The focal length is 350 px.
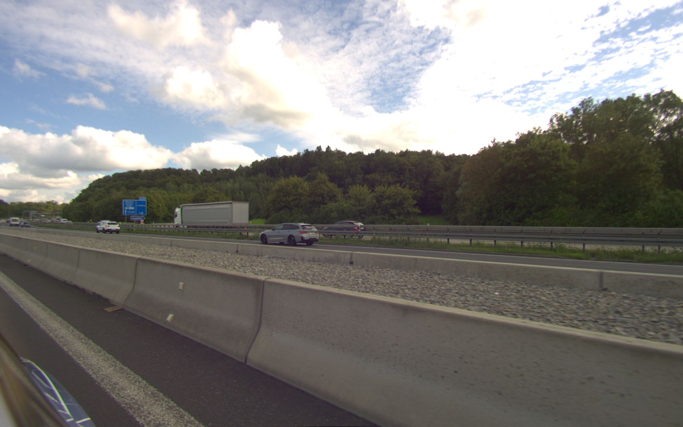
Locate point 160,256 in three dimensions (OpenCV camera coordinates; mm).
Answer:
(-3930, 951, 7956)

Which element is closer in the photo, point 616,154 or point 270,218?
point 616,154

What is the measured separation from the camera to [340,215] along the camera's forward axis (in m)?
48.5

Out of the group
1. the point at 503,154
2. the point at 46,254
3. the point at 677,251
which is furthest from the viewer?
the point at 503,154

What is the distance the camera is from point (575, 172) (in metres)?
32.2

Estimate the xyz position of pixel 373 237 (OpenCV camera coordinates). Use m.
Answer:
(2.45, 1.63, 23.45)

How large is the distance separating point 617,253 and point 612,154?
57.1ft

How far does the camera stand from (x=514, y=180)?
3375cm

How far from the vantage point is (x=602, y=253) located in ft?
53.8

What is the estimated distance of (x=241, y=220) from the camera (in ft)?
144

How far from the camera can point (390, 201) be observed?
48313mm

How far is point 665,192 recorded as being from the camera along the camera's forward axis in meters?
28.3

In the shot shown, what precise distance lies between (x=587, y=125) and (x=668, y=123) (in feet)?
48.3

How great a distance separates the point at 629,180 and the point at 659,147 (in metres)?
3.07

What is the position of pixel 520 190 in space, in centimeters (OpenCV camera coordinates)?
(1759, -203, 3382)

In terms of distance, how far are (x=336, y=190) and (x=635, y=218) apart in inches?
1420

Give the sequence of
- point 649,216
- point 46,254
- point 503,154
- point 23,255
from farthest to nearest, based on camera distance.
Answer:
point 503,154, point 649,216, point 23,255, point 46,254

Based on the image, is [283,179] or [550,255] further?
[283,179]

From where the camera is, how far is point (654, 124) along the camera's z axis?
4010cm

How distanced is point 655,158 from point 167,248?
3522 centimetres

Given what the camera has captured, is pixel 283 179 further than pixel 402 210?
Yes

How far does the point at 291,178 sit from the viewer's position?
62.5 metres

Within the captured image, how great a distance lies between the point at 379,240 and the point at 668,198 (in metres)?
23.7
